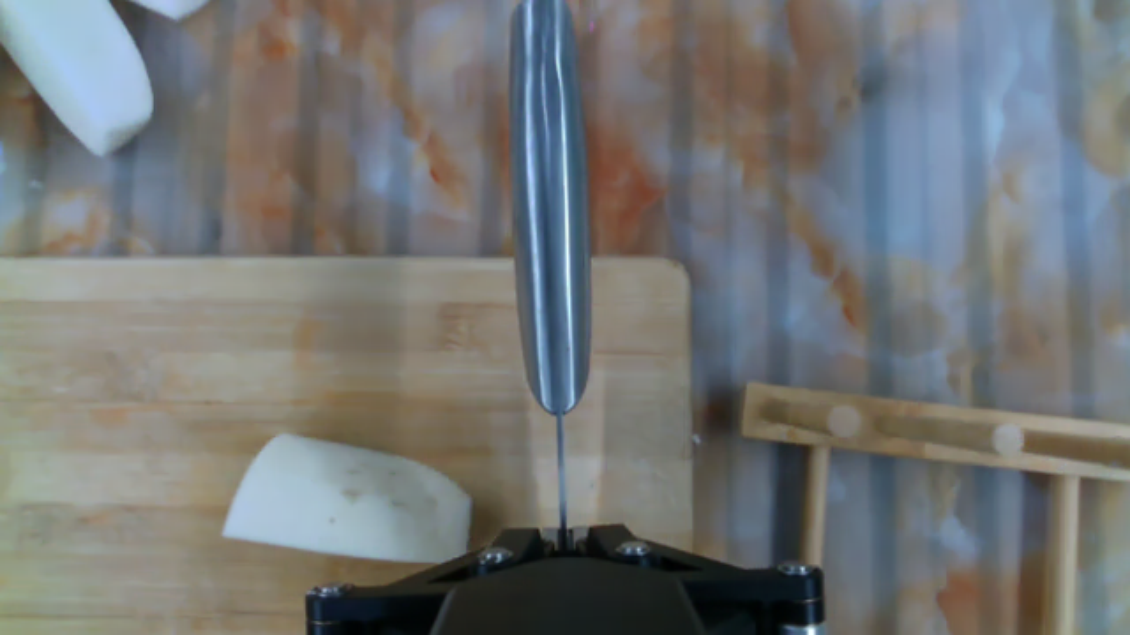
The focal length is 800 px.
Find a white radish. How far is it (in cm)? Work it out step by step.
Location: (336, 500)
Edge pixels: (241, 483), (469, 519)
Size in the image = sqrt((469 - 241)^2 + (519 - 483)^2) = 231 px
Physical size: about 8.2 cm
Distance from the camera = focal length * physical size / size in the image = 800 * 8.2 / 231 = 28.4 cm
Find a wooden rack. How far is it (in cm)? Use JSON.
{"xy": [1069, 448], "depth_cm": 30.4}
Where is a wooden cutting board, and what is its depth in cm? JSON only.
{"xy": [179, 358], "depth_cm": 32.1}
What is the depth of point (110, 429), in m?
0.32
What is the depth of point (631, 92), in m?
0.34
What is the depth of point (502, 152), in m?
0.34
